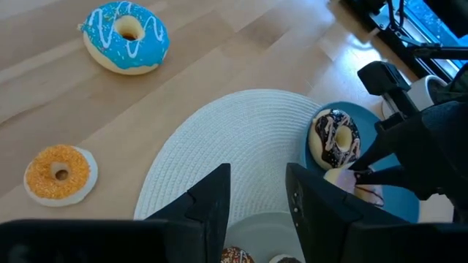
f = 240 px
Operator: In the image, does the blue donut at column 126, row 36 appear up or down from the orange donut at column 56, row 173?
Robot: up
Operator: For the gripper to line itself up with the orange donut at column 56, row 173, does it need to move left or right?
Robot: left
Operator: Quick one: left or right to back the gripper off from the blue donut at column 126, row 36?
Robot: right
